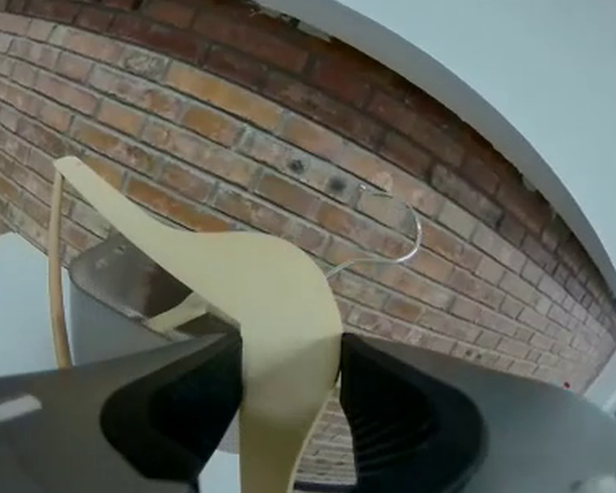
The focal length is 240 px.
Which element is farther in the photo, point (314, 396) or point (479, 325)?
point (479, 325)

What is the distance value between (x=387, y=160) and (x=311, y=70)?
0.224 metres

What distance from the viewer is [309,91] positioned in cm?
38.6

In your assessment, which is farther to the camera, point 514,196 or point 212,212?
point 514,196

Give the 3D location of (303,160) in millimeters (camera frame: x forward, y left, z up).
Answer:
(430, 8, 158)

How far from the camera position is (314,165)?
1.427 ft

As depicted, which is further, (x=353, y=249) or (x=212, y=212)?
(x=353, y=249)

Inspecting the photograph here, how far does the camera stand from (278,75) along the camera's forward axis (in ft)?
1.218

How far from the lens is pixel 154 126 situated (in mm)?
379

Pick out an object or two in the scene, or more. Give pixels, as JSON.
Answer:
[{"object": "hanger", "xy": [278, 343]}]

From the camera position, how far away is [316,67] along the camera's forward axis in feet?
1.217

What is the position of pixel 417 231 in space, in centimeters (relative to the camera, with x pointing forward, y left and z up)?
(50.1, -23.7, 2.8)

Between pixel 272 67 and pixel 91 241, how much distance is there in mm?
538

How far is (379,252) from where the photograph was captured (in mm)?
509

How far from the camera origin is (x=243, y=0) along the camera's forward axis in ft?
1.016

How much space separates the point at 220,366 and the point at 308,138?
0.414 meters

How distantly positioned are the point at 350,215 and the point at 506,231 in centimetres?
42.7

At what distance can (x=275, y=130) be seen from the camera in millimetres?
406
